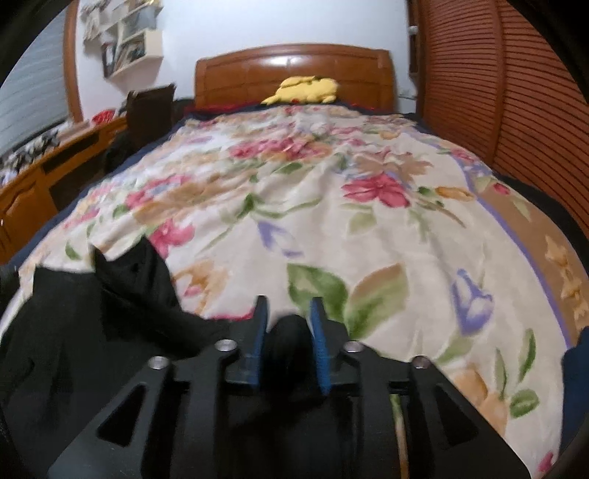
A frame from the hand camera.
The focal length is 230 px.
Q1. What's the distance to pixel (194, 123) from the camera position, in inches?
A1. 45.9

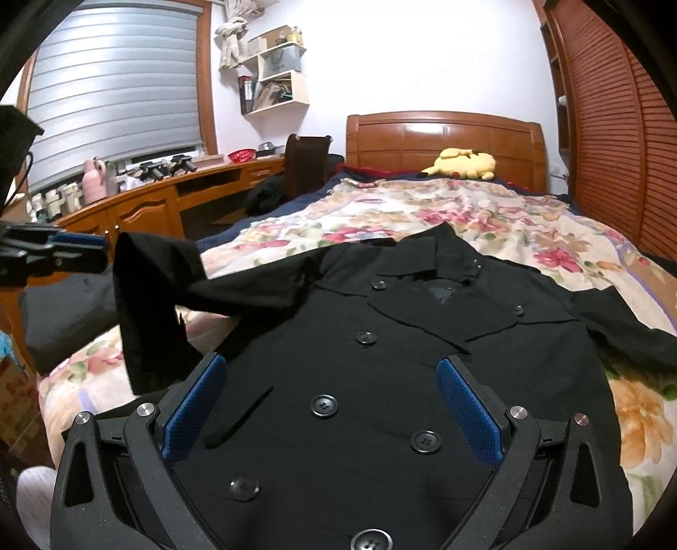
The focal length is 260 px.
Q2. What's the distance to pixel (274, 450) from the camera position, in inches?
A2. 6.6

